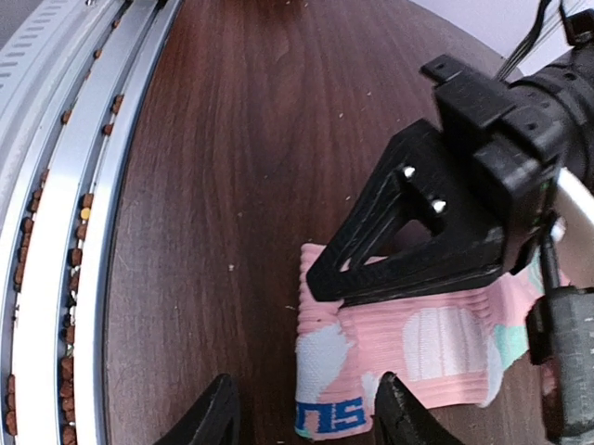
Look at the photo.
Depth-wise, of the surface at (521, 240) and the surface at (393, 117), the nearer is the surface at (521, 240).
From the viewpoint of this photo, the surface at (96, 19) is 17.4 centimetres away.
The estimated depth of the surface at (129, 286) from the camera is 12.3 centimetres.
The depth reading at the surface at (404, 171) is 12.2 centimetres.
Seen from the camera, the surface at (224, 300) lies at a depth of 13.7 centimetres.
